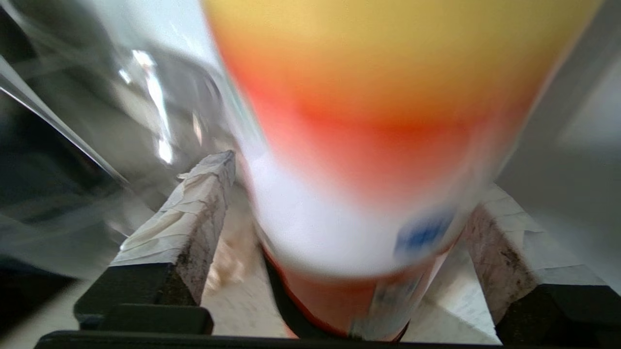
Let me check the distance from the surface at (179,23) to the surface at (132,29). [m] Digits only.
0.067
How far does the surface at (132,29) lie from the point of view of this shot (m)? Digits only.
0.261
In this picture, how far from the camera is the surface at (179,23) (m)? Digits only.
0.224
